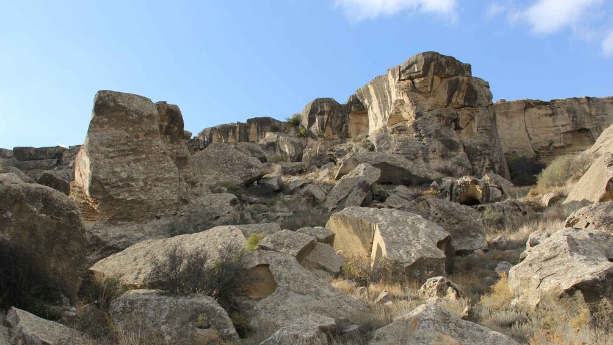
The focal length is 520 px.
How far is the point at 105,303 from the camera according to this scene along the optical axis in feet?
18.3

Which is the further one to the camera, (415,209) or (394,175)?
(394,175)

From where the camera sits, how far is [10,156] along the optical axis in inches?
1357

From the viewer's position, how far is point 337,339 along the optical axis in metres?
4.36

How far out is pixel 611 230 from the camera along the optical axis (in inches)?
266

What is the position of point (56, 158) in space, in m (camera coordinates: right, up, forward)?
(-16.64, 0.93, 34.94)

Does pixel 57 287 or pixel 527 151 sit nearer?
pixel 57 287

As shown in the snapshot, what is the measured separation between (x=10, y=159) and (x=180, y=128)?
25.8m

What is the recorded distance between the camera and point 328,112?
31.7 meters

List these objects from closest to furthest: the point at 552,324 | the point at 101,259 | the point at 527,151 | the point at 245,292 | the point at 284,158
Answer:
the point at 552,324, the point at 245,292, the point at 101,259, the point at 284,158, the point at 527,151

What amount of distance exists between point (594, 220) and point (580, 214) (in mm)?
326

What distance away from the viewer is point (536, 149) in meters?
31.7

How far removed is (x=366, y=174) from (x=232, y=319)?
29.6 feet

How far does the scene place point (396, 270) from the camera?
275 inches

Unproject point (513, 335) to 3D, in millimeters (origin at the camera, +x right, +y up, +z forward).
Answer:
(1810, -1428, 4598)

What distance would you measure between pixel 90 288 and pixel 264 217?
243 inches

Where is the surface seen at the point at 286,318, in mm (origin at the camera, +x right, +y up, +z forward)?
(-208, -1482, 5332)

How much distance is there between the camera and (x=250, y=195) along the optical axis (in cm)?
1500

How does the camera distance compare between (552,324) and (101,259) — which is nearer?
(552,324)

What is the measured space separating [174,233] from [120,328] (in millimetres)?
5453

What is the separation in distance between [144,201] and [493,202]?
8.68 m

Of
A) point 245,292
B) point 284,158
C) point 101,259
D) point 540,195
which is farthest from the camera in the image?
point 284,158

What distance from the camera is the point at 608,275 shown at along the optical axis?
15.2 ft
